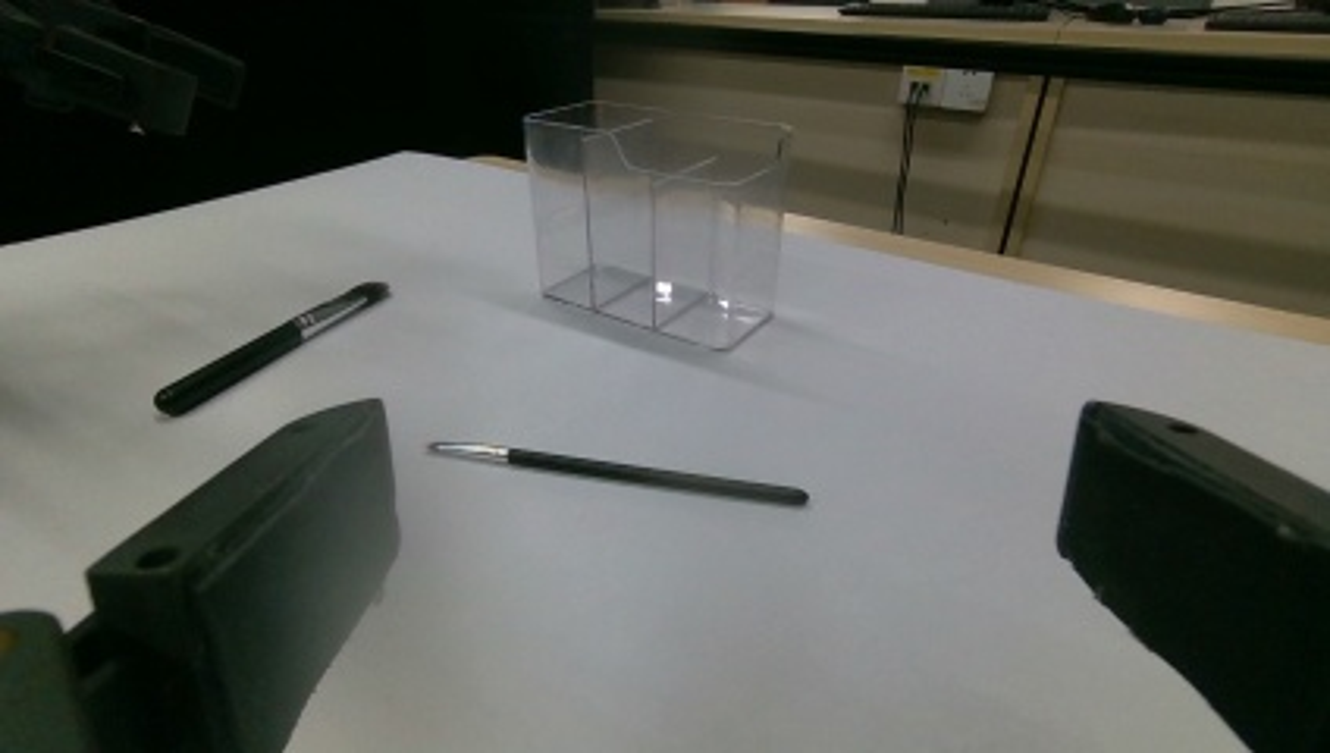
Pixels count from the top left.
The organizer is roughly 13.0cm across.
From where the picture was taken, the organizer is about 31.3cm away.
